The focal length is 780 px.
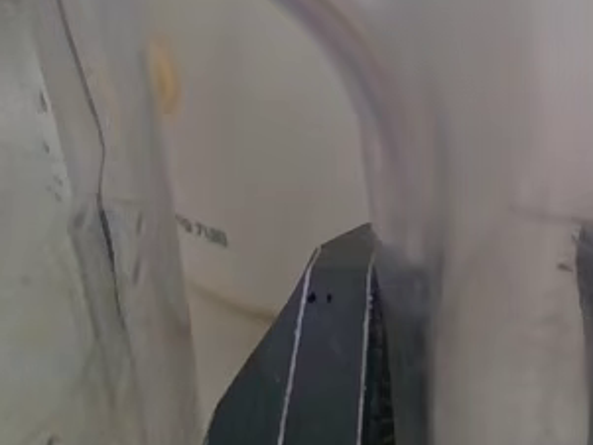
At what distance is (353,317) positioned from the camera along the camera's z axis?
7.0 centimetres

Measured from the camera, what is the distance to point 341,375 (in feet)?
0.214

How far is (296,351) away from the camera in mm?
68

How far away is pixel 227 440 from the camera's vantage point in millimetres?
62

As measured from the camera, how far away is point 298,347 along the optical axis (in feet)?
0.224

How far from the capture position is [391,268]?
3.02 inches

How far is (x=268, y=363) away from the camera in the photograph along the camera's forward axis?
6.8 centimetres
